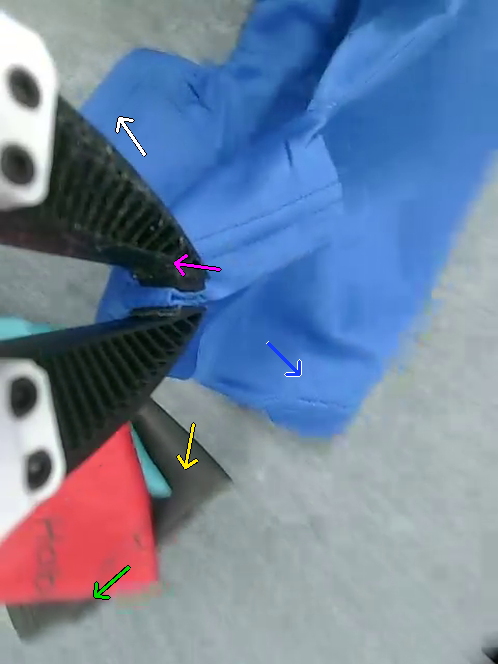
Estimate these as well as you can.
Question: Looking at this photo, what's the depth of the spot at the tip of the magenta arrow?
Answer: 116 millimetres

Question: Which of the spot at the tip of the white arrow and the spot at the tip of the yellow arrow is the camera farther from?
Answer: the spot at the tip of the yellow arrow

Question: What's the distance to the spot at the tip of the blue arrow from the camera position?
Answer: 263 millimetres

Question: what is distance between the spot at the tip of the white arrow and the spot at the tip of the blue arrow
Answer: 169 millimetres

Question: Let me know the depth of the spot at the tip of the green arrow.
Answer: 309 millimetres

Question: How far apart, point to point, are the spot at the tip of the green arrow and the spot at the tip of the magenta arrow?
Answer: 285 millimetres

